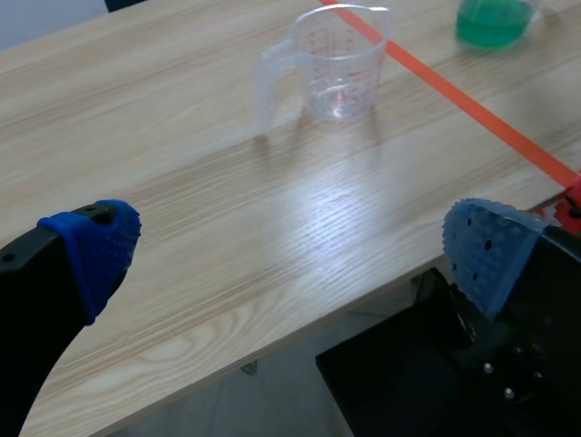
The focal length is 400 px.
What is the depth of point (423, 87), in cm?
42.8
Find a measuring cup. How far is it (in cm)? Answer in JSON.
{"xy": [336, 61], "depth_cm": 34.1}
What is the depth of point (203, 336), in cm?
29.2
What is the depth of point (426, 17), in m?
0.51
